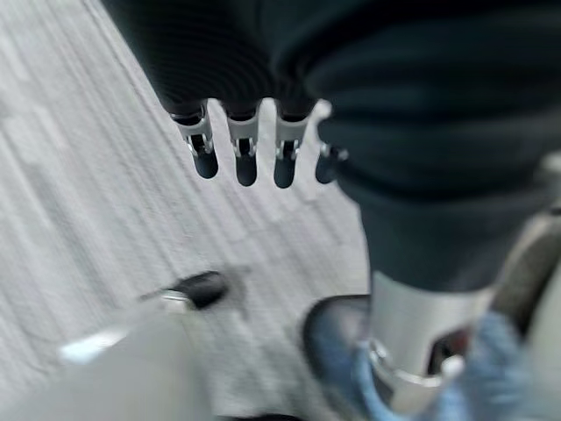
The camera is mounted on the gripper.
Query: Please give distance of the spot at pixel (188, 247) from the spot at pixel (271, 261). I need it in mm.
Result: 176
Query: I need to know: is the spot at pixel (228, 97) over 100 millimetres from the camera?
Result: no
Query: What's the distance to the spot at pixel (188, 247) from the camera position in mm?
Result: 568
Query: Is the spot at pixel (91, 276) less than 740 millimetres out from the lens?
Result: yes
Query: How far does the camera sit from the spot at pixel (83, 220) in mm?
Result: 537
